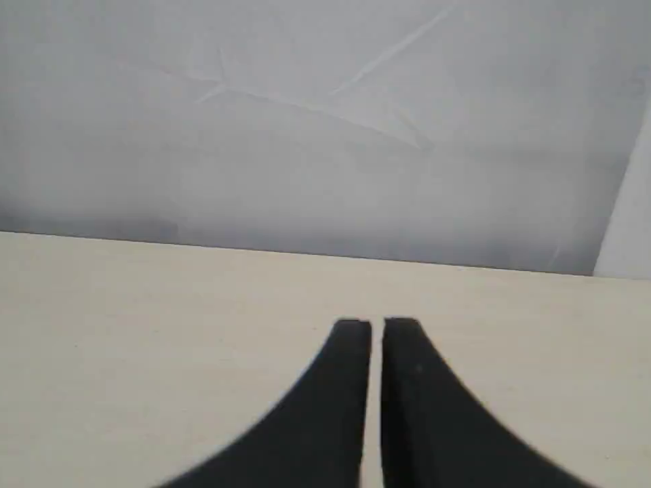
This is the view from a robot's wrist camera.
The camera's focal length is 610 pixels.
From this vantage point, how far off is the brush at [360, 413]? Brush not visible.
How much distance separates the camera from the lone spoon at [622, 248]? Lone spoon not found.
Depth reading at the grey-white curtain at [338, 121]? Approx. 27.1in.
